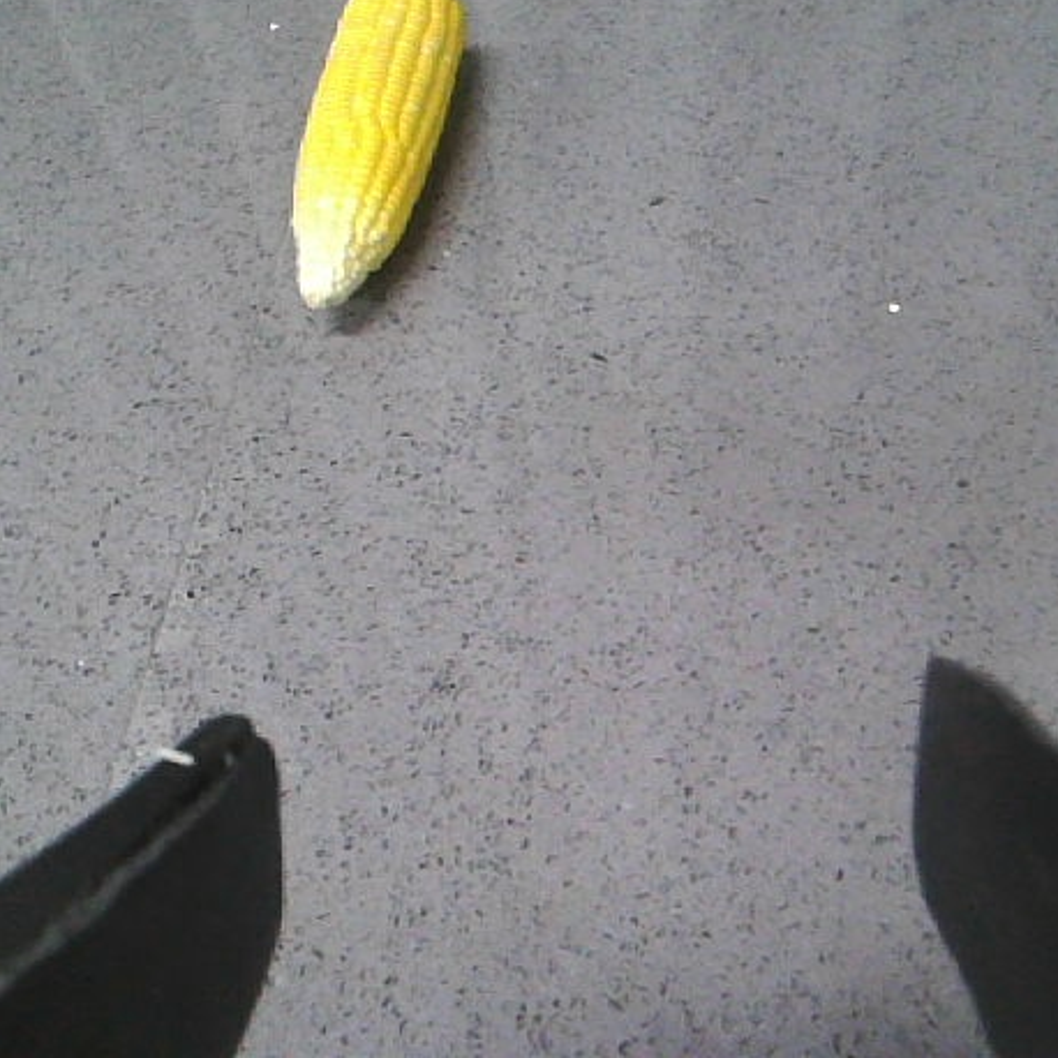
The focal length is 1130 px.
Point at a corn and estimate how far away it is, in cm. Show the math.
Position in the image: (382, 100)
Opposite edges: (309, 121), (431, 156)
Span in pixels = √((431 − 309)² + (156 − 121)²) = 127 px
True span ≈ 4.5 cm
Depth = focal length × true span ÷ span in pixels = 1130 × 4.5 ÷ 127 = 40.0 cm
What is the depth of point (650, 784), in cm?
29.0
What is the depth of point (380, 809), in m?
0.289
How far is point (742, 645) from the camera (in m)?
0.315
